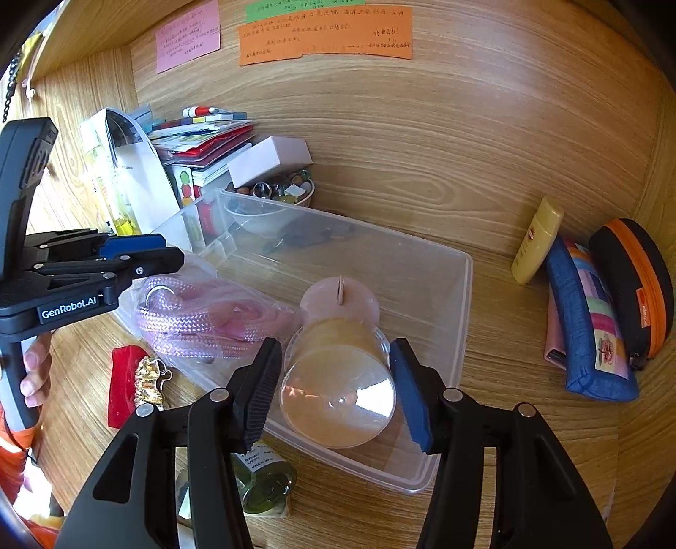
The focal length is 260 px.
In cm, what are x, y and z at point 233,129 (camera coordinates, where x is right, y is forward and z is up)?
(-11.3, 24.2, 17.0)

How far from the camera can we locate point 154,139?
0.238m

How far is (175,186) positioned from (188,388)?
22.8 cm

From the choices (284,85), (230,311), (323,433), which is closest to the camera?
(323,433)

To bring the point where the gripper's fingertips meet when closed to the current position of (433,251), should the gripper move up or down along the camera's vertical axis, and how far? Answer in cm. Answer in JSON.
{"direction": "up", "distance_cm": 5.9}

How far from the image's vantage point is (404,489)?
0.076 metres

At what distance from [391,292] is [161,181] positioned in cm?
27.5

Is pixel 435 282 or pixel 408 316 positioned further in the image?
pixel 408 316

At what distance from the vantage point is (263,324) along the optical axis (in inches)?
5.94

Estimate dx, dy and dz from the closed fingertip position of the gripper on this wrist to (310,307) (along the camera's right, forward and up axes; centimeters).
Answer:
(-1.8, 5.4, 1.7)

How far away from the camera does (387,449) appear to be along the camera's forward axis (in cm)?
14.8

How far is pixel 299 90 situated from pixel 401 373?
300mm

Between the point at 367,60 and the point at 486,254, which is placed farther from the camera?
the point at 486,254

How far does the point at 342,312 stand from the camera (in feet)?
0.571

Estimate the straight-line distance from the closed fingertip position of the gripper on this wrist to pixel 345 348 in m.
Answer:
0.036

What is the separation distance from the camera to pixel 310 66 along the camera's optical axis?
0.215 m

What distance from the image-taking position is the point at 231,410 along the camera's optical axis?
0.069m

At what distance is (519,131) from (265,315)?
29.0 cm

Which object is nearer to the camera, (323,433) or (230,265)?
(323,433)

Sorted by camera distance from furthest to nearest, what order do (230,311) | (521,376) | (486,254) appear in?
(486,254), (521,376), (230,311)

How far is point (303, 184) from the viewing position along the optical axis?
281 millimetres

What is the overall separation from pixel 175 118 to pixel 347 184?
0.313 m

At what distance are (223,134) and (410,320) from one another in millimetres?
273

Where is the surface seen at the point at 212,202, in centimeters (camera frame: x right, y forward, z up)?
(-12.8, 24.5, 8.2)

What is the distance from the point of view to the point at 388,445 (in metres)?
0.149

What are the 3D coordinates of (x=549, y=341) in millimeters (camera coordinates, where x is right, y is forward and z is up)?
(206, 181, -58)

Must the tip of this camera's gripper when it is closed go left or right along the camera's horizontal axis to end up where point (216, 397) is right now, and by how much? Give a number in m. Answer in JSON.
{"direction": "left", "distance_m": 0.038}
